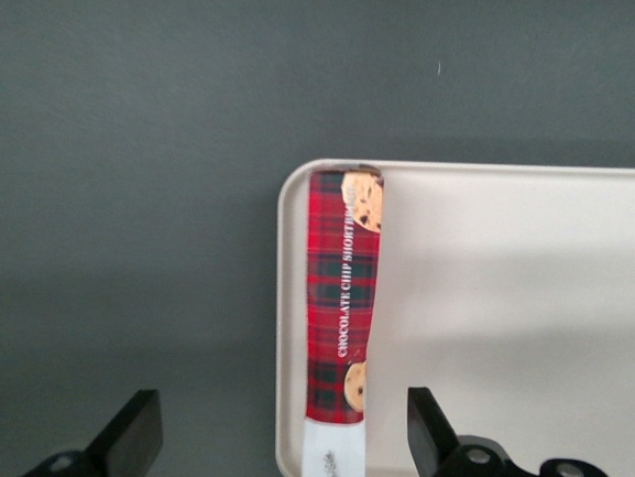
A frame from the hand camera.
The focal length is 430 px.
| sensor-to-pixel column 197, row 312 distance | 309 mm |
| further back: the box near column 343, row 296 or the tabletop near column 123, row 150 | the tabletop |
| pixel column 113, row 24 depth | 284 mm |
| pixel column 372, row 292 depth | 211 mm |
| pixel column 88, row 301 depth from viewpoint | 310 mm |
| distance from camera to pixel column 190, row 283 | 306 mm |
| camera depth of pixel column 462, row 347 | 304 mm |
